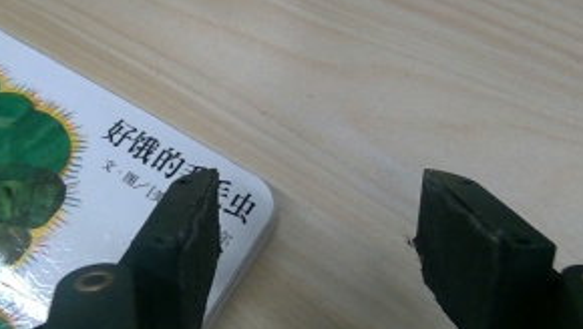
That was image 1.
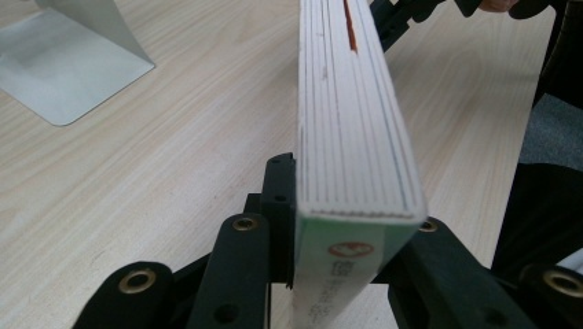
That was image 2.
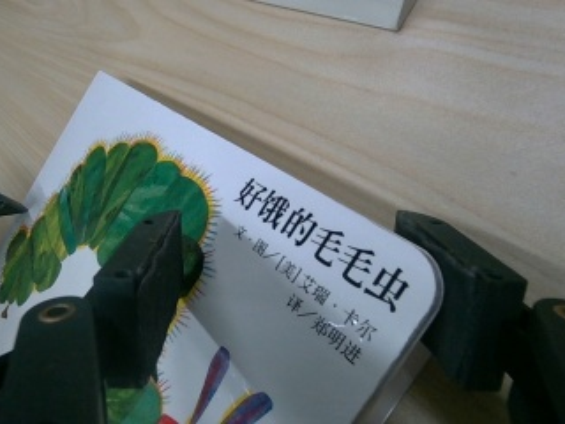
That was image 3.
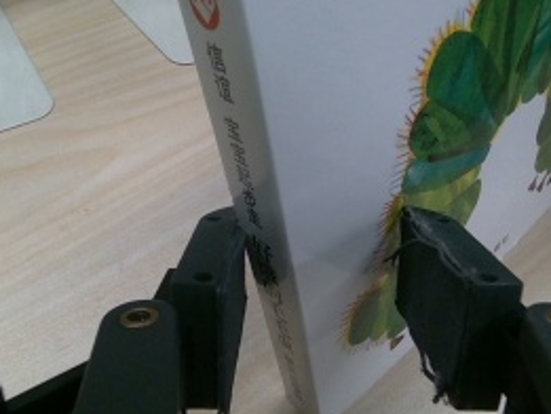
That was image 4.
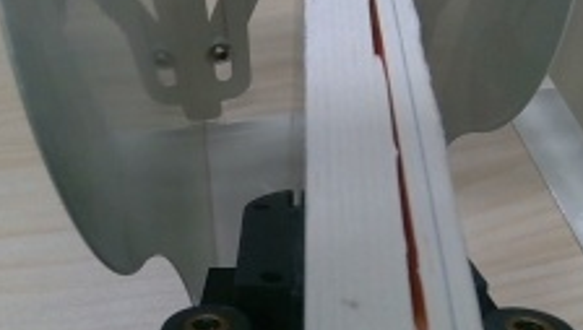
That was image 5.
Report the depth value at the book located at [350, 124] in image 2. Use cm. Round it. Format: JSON {"value_cm": 6}
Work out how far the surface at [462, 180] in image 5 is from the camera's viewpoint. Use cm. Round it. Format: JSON {"value_cm": 23}
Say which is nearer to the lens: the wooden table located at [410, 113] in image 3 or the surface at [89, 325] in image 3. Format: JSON {"value": "surface at [89, 325] in image 3"}
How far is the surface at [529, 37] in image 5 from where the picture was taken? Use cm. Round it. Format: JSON {"value_cm": 11}
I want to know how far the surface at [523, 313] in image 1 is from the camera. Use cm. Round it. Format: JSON {"value_cm": 7}
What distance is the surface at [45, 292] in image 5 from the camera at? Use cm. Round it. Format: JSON {"value_cm": 20}
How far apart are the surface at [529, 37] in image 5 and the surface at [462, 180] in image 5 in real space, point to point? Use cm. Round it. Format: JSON {"value_cm": 13}
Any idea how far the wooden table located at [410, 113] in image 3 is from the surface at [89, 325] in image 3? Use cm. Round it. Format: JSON {"value_cm": 11}
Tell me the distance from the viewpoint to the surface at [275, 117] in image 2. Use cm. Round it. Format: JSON {"value_cm": 22}
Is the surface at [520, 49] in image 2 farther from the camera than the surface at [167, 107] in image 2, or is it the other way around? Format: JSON {"value": "surface at [520, 49] in image 2"}
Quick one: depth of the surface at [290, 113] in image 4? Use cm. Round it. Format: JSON {"value_cm": 7}
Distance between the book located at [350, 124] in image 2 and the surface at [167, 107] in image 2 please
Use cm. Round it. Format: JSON {"value_cm": 20}
